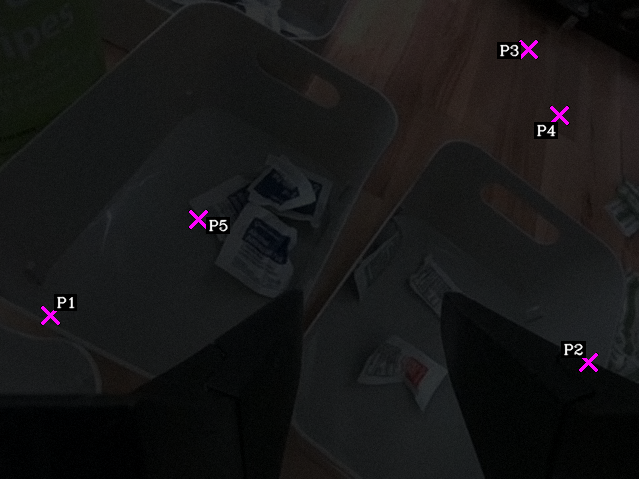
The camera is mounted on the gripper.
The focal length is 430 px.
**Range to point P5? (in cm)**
27.5

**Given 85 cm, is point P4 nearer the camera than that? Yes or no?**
Yes.

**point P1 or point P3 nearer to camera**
point P1

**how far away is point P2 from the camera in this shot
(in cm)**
6.7

